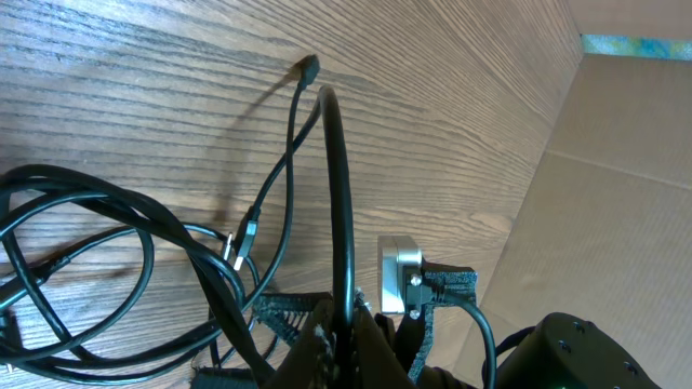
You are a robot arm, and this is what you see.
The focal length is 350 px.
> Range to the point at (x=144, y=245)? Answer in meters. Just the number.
0.217
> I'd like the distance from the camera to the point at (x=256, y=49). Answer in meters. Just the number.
0.235
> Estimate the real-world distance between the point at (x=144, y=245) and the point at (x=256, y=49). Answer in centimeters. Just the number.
14.6
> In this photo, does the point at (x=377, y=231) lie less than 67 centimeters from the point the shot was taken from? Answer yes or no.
Yes
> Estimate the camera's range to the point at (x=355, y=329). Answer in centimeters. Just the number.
7.6
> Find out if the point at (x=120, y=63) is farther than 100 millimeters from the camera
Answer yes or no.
Yes
